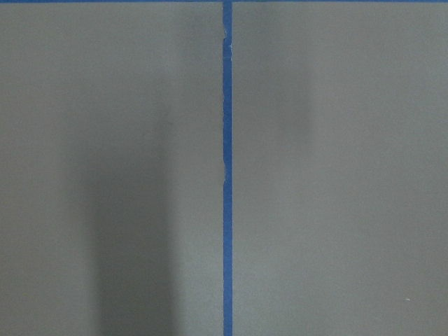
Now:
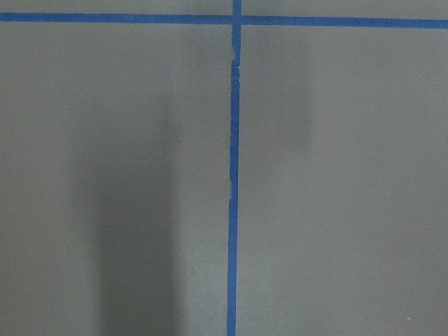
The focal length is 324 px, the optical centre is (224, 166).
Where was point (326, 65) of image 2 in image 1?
[320, 42]
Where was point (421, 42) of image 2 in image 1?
[417, 17]
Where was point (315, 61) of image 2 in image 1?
[309, 38]
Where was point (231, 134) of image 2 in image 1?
[224, 115]
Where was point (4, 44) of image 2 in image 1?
out of view
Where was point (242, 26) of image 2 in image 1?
[233, 3]
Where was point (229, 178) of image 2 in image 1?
[222, 161]
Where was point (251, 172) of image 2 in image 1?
[245, 154]
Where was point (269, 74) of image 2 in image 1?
[261, 53]
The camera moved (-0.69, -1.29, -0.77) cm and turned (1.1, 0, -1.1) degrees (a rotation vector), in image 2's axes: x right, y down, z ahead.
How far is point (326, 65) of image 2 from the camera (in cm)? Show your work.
In image 1: (320, 42)
Lens distortion: small
Without the rotation = (320, 42) rotated by (-1.1, 0, 1.1) degrees = (322, 51)
Shift in y = 51 - 65 = -14 px
Pixels from centre = 51 - 166 = -115 px
Depth = (focal length * move down - pixels from centre * move ahead) / shift = (324 * (-1.29) - (-115) * (-0.77)) / (-14) = (-417.96 - 88.55) / (-14) = -506.51 / (-14) = 36.2 cm
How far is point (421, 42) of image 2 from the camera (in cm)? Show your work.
In image 1: (417, 17)
Lens distortion: small
Without the rotation = (417, 17) rotated by (-1.1, 0, 1.1) degrees = (418, 28)
Shift in y = 28 - 42 = -14 px
Pixels from centre = 28 - 166 = -138 px
Depth = (focal length * move down - pixels from centre * move ahead) / shift = (324 * (-1.29) - (-138) * (-0.77)) / (-14) = (-417.96 - 106.26) / (-14) = -524.22 / (-14) = 37.4 cm
